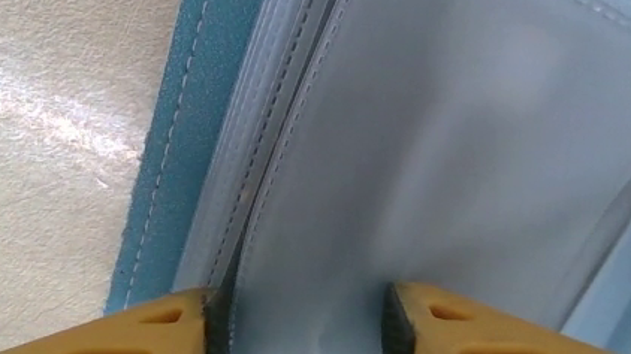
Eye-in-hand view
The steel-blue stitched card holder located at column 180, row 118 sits 37 millimeters from the gripper's fingertips.
